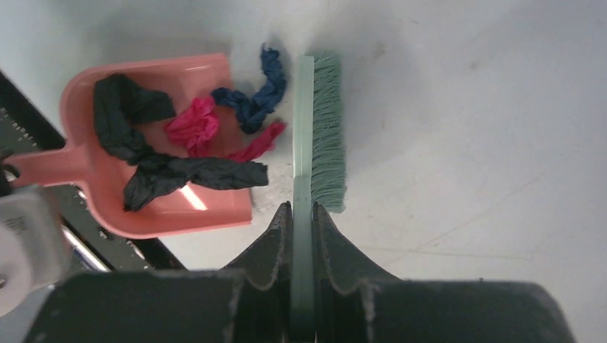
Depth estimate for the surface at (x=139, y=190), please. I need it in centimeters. roughly 26 centimeters
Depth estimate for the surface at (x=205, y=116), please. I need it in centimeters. roughly 25 centimeters
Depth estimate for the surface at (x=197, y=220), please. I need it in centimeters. roughly 29 centimeters
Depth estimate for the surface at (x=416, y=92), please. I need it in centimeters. roughly 24 centimeters
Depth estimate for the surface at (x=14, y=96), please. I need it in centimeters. roughly 27 centimeters
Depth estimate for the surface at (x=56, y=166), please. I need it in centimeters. roughly 25 centimeters
